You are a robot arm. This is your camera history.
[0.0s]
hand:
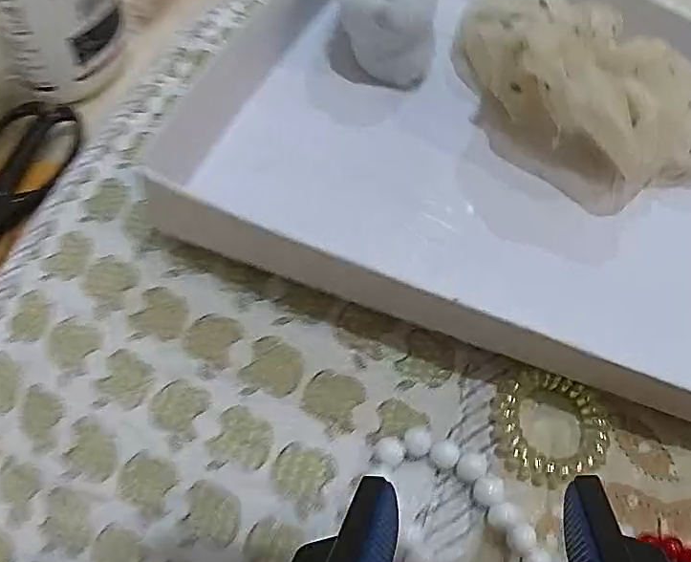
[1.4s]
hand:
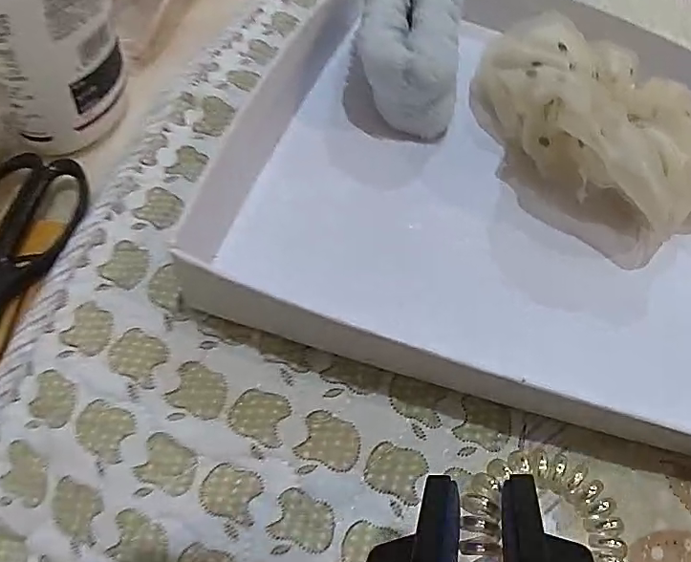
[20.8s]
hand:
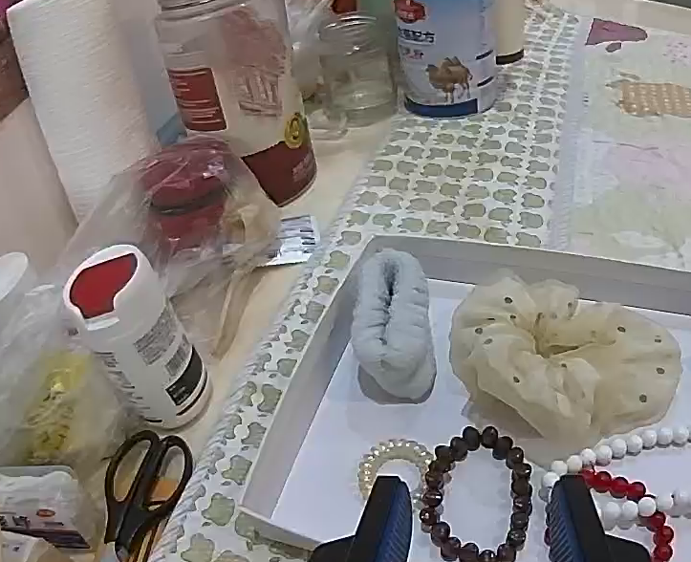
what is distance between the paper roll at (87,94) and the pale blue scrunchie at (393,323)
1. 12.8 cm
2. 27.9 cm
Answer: 2. 27.9 cm
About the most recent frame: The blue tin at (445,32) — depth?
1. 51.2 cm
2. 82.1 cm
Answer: 1. 51.2 cm
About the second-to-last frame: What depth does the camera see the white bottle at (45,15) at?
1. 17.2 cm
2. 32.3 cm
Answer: 1. 17.2 cm
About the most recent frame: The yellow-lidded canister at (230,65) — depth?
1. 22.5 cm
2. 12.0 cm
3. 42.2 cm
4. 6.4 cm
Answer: 3. 42.2 cm
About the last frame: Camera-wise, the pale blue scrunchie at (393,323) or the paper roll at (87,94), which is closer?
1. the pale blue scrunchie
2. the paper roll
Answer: 1. the pale blue scrunchie
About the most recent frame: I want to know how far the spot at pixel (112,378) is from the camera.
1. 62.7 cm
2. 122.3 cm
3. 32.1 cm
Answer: 3. 32.1 cm
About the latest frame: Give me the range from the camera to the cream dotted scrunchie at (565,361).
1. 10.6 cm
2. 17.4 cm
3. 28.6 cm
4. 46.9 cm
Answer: 3. 28.6 cm
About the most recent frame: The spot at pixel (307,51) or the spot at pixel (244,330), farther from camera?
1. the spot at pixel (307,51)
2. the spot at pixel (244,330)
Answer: 1. the spot at pixel (307,51)
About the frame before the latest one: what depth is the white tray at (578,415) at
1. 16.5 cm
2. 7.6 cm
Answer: 1. 16.5 cm
